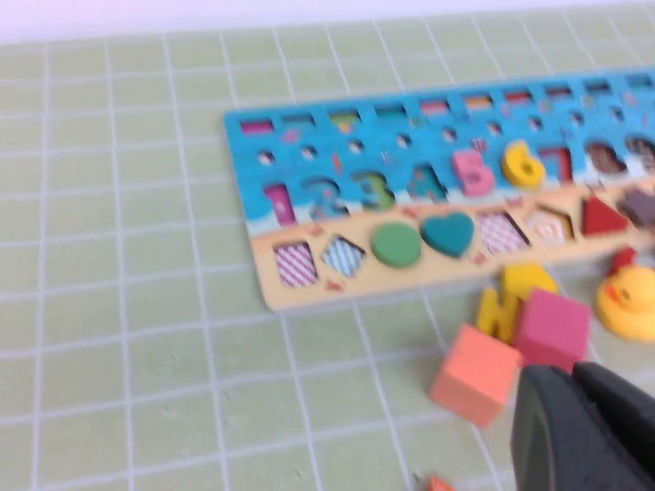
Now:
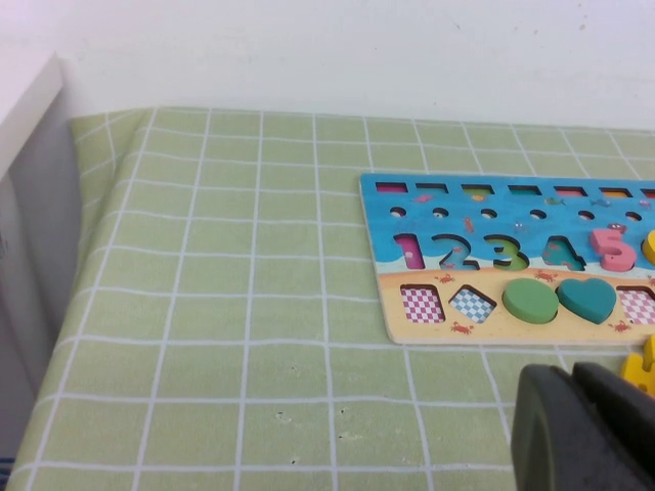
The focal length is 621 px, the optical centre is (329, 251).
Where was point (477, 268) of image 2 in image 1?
[347, 214]
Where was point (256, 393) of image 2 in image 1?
[140, 391]
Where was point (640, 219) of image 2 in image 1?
[499, 129]
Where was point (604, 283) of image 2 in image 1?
[463, 216]
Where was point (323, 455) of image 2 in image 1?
[212, 444]
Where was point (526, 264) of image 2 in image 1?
[393, 201]
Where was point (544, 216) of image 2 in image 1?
[410, 140]
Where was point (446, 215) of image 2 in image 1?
[314, 153]
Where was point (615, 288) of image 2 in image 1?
[474, 218]
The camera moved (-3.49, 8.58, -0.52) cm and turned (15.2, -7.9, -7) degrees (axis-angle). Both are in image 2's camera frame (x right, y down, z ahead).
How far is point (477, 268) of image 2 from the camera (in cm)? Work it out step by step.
In image 1: (347, 214)
Lens distortion: small
Without the rotation = (347, 214) rotated by (-15.2, 7.9, 7) degrees = (429, 389)
Disparity in y = 389 - 268 = 121 px
Pixels from centre = 389 - 251 = 138 px
Depth = (focal length * move down - pixels from centre * move ahead) / disparity = (621 * 8.58 - 138 * (-0.52)) / 121 = (5328.18 - (-71.76)) / 121 = 5399.94 / 121 = 44.6 cm
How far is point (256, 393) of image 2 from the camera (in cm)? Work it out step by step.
In image 1: (140, 391)
Lens distortion: small
Without the rotation = (140, 391) rotated by (-15.2, 7.9, 7) degrees = (190, 549)
Disparity in y = 549 - 393 = 156 px
Pixels from centre = 549 - 251 = 298 px
Depth = (focal length * move down - pixels from centre * move ahead) / disparity = (621 * 8.58 - 298 * (-0.52)) / 156 = (5328.18 - (-154.96)) / 156 = 5483.14 / 156 = 35.1 cm
